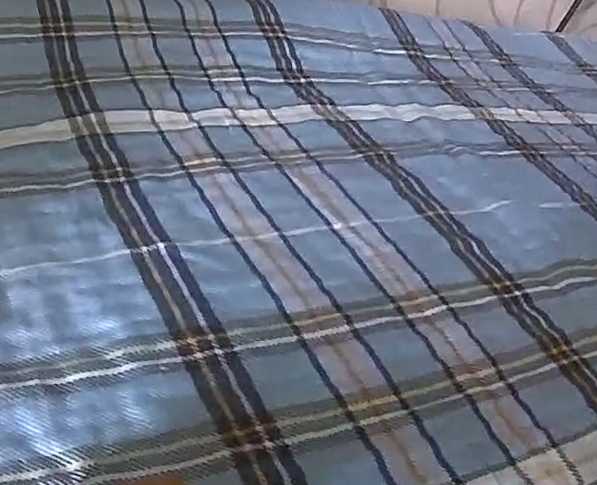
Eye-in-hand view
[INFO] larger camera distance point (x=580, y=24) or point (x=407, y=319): point (x=580, y=24)
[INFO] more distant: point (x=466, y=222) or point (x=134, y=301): point (x=466, y=222)
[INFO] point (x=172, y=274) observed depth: 0.23 m
